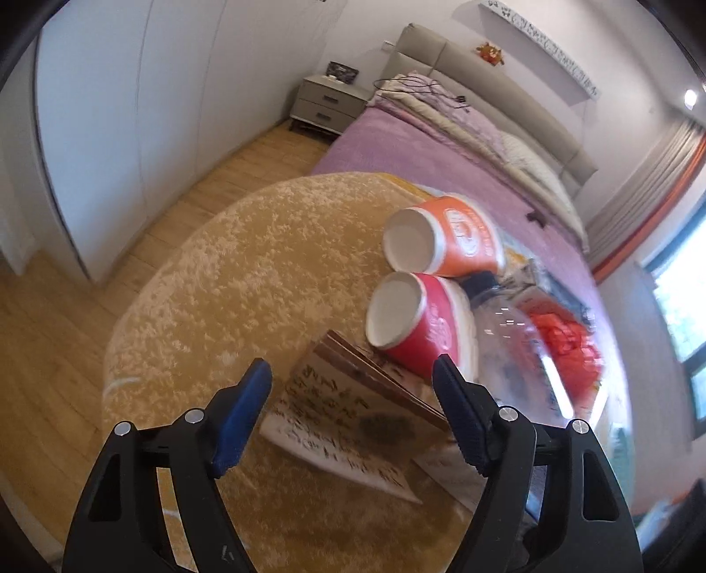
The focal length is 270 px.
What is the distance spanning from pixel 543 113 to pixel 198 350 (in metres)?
2.382

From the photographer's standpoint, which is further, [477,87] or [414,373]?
[477,87]

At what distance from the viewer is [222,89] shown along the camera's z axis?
845 millimetres

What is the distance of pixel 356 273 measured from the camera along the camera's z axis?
0.654ft

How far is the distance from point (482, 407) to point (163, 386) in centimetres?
14.7

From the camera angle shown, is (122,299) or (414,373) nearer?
(414,373)

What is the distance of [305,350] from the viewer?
0.513ft

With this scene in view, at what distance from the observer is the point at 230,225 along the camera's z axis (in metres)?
0.179

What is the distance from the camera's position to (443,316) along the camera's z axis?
0.160 metres

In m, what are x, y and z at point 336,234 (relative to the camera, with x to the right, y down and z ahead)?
(-0.013, -0.045, 0.209)

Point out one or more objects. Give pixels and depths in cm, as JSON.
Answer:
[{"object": "red cup", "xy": [415, 326], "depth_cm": 13.9}, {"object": "brown paper packet", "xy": [349, 419], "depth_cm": 11.3}, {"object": "orange cup", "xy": [446, 238], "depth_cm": 17.8}]

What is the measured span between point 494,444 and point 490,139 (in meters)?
1.645

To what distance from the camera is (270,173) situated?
4.436ft

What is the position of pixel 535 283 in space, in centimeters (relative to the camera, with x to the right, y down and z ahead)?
(16.4, -0.8, 20.6)

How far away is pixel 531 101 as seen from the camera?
1.302m

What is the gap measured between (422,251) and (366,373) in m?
0.106

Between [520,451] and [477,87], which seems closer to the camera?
[520,451]

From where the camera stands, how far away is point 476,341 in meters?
0.187
